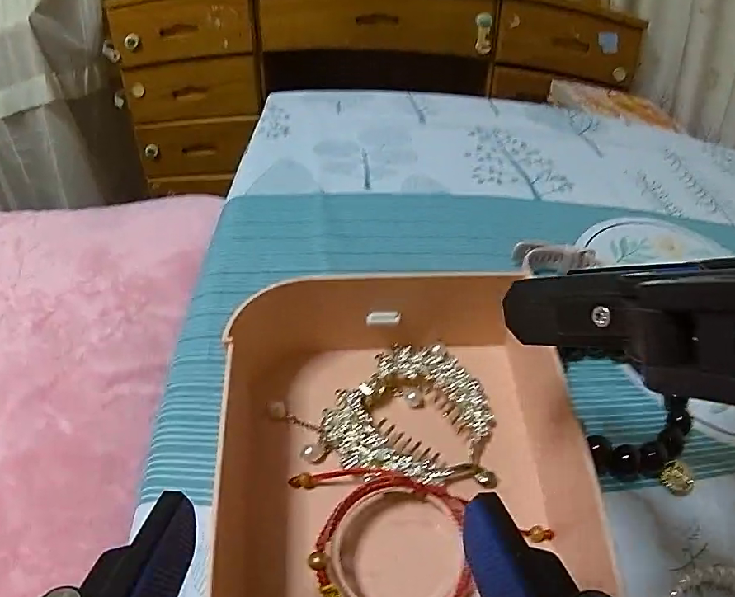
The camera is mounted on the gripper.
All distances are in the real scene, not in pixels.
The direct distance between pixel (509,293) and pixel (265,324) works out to 0.112 m.
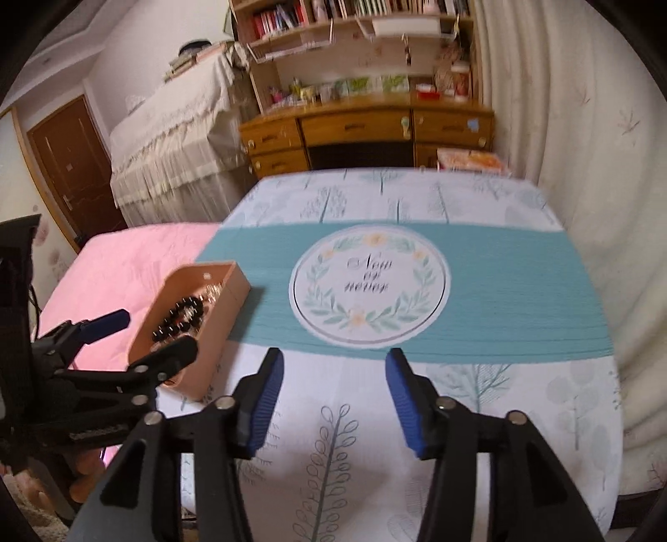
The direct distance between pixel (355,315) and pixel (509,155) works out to 0.927 m.
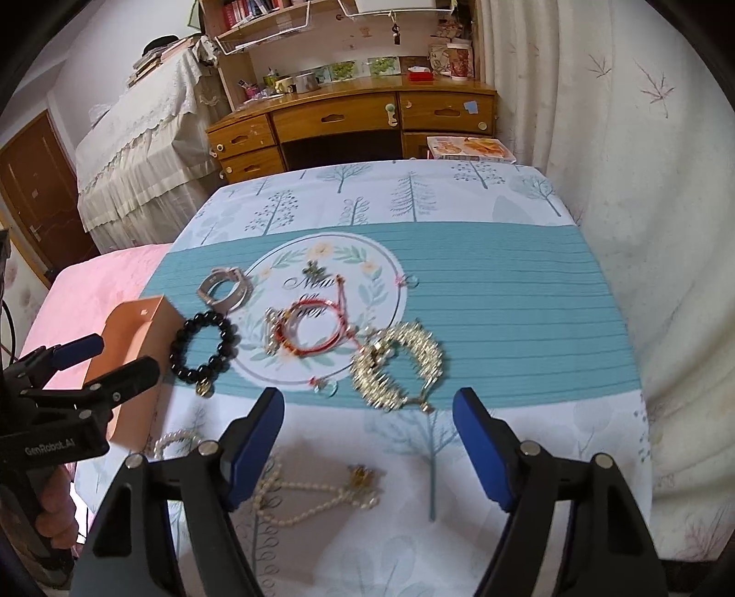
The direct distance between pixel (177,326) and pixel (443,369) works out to 0.295 m.
